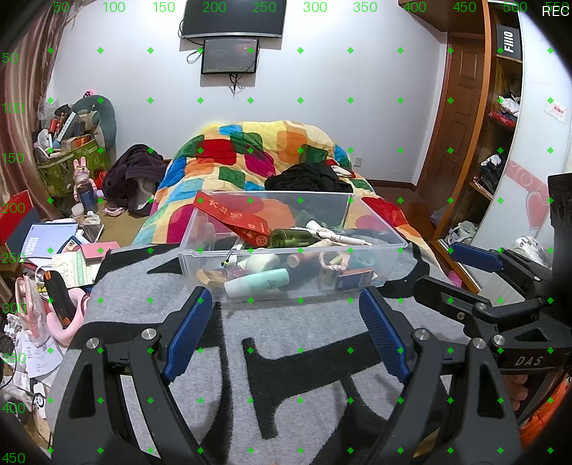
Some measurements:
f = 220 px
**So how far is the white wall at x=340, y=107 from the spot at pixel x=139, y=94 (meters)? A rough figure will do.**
about 1.7 m

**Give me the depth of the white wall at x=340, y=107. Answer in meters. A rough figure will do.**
about 1.6 m

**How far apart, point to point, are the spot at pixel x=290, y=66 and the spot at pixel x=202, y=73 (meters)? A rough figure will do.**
about 0.7 m

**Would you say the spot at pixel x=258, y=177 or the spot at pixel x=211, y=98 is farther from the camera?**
the spot at pixel x=211, y=98

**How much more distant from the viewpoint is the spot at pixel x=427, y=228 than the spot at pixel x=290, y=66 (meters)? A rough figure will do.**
about 0.3 m

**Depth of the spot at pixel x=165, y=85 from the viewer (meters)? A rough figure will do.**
about 1.2 m

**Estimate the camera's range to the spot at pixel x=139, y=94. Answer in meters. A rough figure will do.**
about 1.2 m

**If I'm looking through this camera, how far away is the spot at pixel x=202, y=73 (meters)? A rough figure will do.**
about 1.2 m

